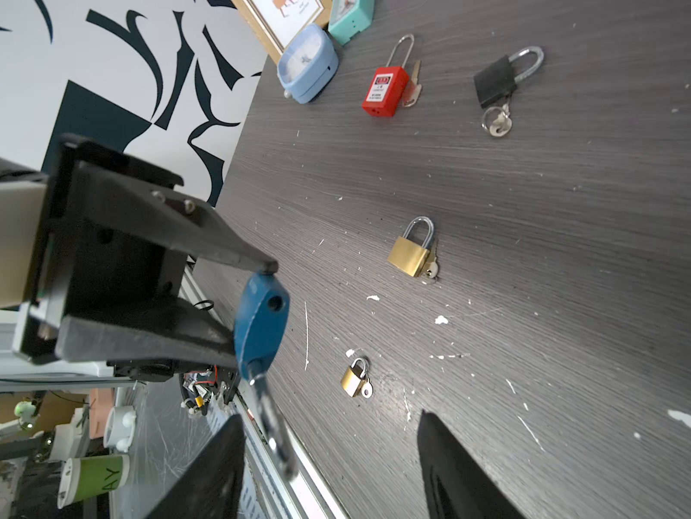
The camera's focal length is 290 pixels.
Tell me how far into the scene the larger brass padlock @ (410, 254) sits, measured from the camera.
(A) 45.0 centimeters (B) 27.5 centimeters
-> (B)
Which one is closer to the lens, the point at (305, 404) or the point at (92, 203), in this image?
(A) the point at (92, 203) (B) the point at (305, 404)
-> (A)
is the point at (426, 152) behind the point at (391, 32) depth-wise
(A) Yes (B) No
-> (B)
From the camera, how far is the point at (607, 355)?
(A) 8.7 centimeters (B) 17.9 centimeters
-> (B)
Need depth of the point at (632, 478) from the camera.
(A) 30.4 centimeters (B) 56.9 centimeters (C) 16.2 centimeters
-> (C)
